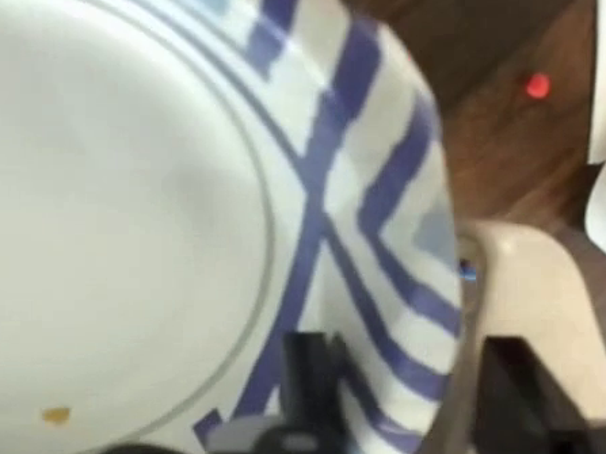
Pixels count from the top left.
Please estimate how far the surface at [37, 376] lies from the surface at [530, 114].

16.3 cm

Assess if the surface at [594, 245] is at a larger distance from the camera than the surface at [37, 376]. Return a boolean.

True

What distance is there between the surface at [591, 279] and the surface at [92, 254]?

20.0 cm

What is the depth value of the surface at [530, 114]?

28.9 cm

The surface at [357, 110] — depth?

14.4 cm

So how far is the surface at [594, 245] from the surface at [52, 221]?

20.0 cm

